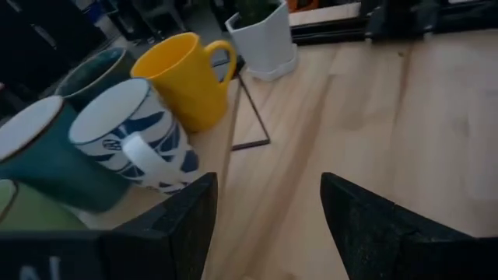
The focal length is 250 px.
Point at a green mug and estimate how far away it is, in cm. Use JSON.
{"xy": [42, 162], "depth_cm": 22.9}
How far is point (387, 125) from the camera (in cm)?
40.5
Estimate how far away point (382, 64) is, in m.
0.502
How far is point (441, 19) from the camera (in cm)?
49.0
